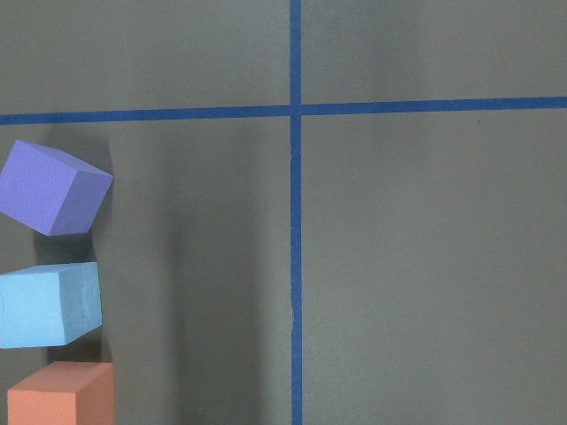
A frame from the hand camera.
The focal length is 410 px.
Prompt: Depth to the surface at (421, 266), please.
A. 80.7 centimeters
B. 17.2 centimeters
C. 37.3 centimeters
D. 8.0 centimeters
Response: C

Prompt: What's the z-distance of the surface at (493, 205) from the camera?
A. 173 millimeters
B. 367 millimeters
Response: B

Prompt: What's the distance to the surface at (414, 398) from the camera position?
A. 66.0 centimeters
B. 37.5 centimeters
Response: B

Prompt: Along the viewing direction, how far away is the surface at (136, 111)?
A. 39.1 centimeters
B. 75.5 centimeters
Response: A

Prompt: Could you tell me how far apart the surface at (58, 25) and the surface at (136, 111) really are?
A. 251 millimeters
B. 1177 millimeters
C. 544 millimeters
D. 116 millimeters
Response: D

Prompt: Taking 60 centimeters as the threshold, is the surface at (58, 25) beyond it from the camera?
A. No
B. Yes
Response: A

